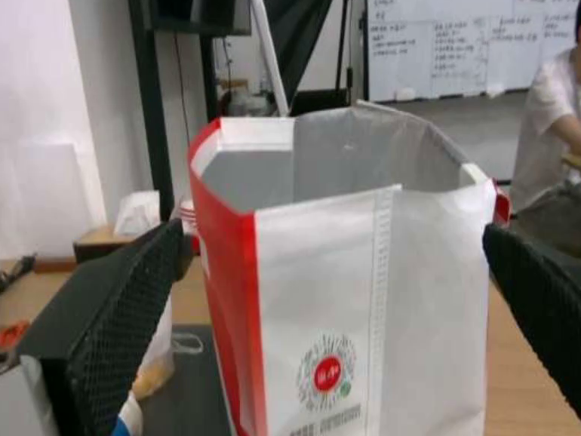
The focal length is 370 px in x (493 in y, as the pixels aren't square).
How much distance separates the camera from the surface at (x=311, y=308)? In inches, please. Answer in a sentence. The surface at (x=311, y=308) is at a depth of 8.4 inches.
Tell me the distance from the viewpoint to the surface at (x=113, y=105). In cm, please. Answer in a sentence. The surface at (x=113, y=105) has a depth from the camera of 89.0 centimetres.
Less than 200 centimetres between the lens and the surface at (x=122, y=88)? Yes.
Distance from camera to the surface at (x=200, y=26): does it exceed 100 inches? No.
